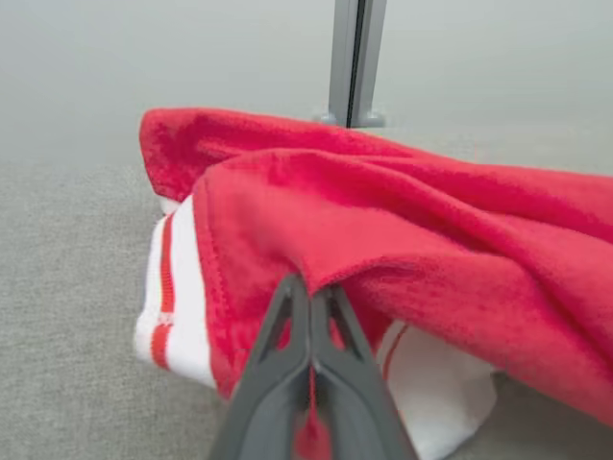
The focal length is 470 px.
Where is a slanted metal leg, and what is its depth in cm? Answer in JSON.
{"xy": [353, 71], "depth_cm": 67.3}
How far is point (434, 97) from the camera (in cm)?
70.6
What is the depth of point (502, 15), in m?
0.64
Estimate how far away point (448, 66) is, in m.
0.68
